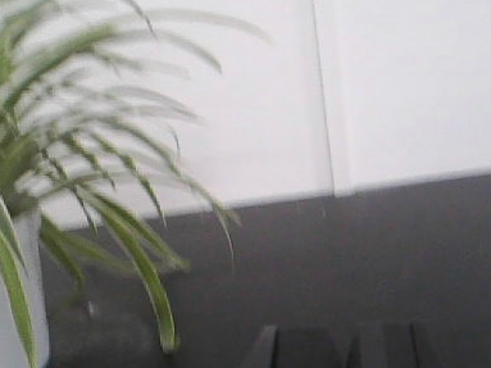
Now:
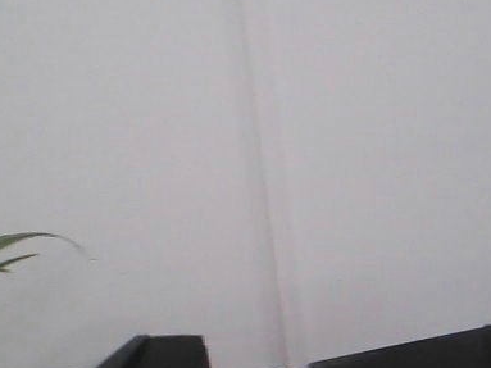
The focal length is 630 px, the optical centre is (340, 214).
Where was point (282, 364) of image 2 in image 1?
[328, 186]
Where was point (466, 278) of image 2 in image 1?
out of view
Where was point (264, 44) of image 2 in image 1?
out of view
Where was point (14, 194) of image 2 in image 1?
[94, 0]
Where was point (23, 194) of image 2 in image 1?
[102, 1]
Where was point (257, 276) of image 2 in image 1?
[306, 97]
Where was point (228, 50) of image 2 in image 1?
out of view
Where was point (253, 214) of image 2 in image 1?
[304, 34]
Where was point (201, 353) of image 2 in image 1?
on the gripper
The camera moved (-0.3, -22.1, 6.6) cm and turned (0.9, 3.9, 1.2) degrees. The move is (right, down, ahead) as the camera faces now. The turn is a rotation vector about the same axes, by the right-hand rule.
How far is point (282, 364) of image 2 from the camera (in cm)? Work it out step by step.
Match in image 1: (328, 186)
Lens distortion: small
With the camera's turn undone = (328, 186) rotated by (-0.9, -3.9, -1.2) degrees = (285, 197)
Parallax in y = 197 − 364 = -167 px
Pixels from centre = 197 − 214 = -17 px
Depth = (focal length × move down − pixels from centre × move ahead) / parallax = (630 × (-22.1) − (-17) × 6.6) / (-167) = (-13923 − (-112.2)) / (-167) = -13810.8 / (-167) = 82.7 cm
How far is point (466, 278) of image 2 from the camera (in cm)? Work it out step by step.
Match in image 1: out of view, so can't triangulate
Depth by eye ≈ 85.2 cm
